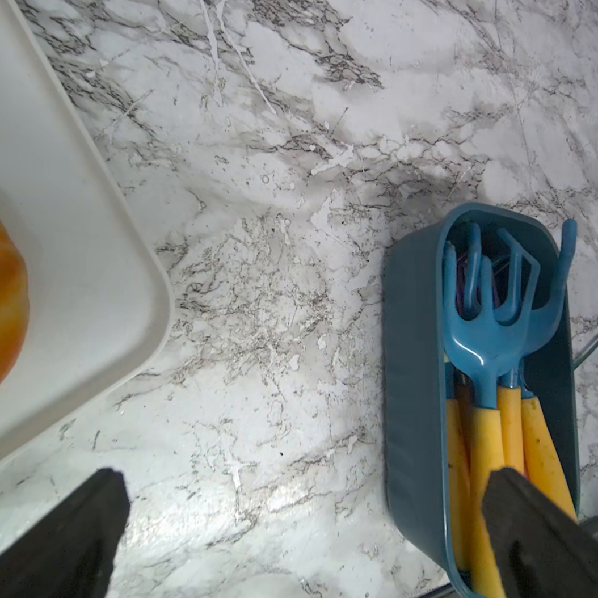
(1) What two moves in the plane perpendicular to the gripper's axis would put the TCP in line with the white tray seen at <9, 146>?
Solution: 13.7 cm left, 5.6 cm up
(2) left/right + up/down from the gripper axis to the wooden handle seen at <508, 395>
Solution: 15.1 cm right, 11.0 cm down
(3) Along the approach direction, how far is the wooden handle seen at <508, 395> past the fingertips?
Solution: 14.4 cm
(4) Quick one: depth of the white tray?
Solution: 18.0 cm
